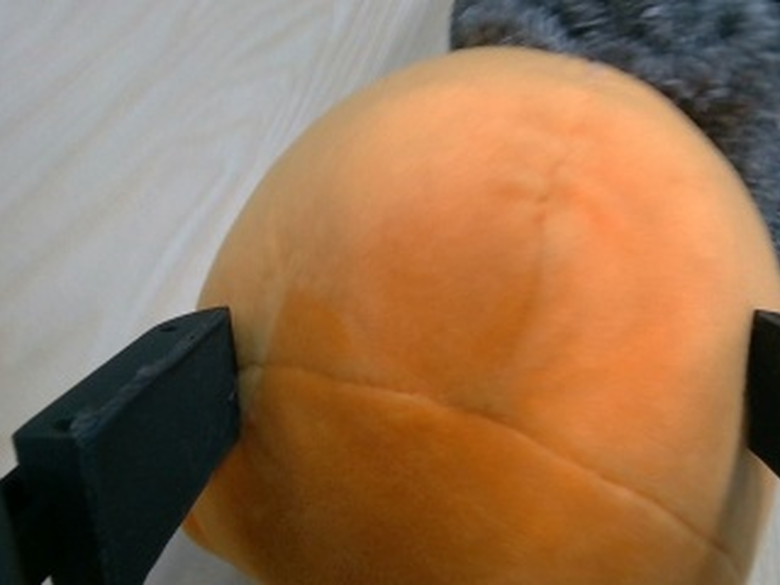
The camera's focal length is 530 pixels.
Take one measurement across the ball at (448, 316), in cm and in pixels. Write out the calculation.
True span: about 8.5 cm
Endpoints: (235, 316), (749, 316)
Span in pixels = 749 - 235 = 514 px
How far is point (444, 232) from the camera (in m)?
0.077
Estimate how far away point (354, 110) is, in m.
0.091
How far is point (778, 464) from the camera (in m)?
0.079
